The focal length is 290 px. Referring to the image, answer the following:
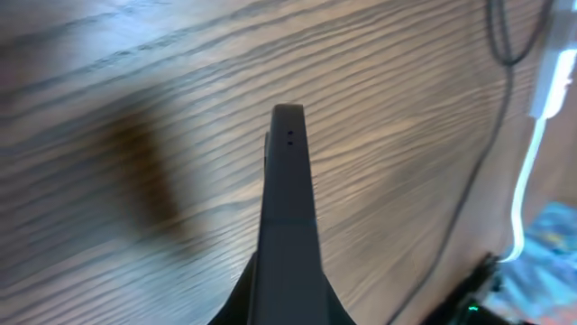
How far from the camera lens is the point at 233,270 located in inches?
7.90

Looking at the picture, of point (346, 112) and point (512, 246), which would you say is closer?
point (346, 112)

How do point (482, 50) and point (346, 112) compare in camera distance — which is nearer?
point (346, 112)

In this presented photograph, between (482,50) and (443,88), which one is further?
(482,50)

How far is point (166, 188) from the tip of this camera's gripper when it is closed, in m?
0.091

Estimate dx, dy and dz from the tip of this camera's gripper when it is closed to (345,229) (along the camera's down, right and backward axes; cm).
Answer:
(2.6, 5.1, -16.8)

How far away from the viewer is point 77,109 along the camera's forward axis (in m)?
0.123

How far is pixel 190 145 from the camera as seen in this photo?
15.6 cm

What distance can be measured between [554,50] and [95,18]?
1.757 ft

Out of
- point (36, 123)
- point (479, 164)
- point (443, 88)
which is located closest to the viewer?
point (36, 123)

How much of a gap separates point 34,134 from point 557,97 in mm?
604

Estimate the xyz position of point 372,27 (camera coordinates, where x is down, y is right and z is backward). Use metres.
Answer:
(-0.096, 0.059, -0.208)

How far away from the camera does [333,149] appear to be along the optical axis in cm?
22.1

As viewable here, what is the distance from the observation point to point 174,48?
13.7cm

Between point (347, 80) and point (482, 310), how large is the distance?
478 millimetres

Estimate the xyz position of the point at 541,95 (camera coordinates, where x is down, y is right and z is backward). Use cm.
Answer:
(-10.1, 37.6, -43.3)

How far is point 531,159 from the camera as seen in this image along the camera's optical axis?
51.5 centimetres

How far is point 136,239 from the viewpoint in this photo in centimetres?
15.4

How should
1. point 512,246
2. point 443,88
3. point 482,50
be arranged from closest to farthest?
point 443,88 < point 482,50 < point 512,246

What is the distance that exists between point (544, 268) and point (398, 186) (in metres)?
0.970

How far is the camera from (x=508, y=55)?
355 mm

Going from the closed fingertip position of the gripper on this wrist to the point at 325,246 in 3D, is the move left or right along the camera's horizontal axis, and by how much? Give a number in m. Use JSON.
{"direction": "right", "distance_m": 0.032}

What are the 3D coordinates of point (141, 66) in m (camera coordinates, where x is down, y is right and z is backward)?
(-0.044, -0.067, -0.132)

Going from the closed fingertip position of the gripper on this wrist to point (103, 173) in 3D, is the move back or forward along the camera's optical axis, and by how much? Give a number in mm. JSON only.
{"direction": "forward", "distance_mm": 40}

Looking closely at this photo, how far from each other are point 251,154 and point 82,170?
8.6 cm

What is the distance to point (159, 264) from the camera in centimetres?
16.6

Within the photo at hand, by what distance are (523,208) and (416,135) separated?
53.9cm
